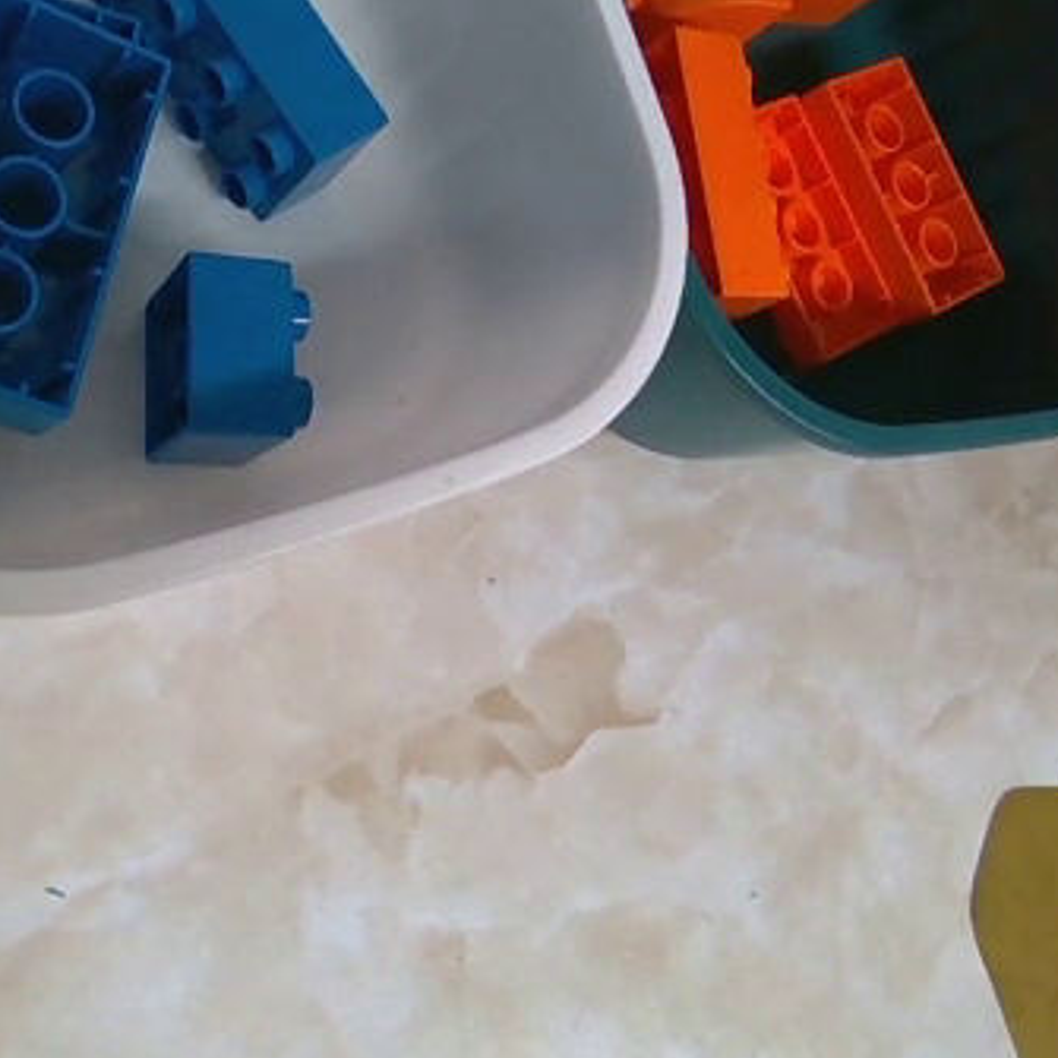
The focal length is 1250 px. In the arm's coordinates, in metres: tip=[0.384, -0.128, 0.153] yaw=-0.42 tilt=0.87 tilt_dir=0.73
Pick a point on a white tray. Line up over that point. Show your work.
White tray: pixel (579, 361)
Going straight down, the gripper lands at: (6, 813)
Offset right in the image ≈ 0.079 m
Offset up in the image ≈ 0.075 m
Image right, in the arm's axes = (cos(yaw), sin(yaw)) = (cos(-0.42), sin(-0.42)) = (0.913, -0.408)
Image up, in the arm's axes = (-sin(yaw), cos(yaw)) = (0.408, 0.913)
Move = offset right · image right + offset up · image up = 0.079 · (0.913, -0.408) + 0.075 · (0.408, 0.913) = (0.103, 0.036) m
New position = tip + move = (0.384, -0.128) + (0.103, 0.036) = (0.487, -0.092) m
Distance to move = √(0.103² + 0.036²) = 0.109 m
Already lined up (within 0.02 m)? 0.109 ≥ 0.02, so no
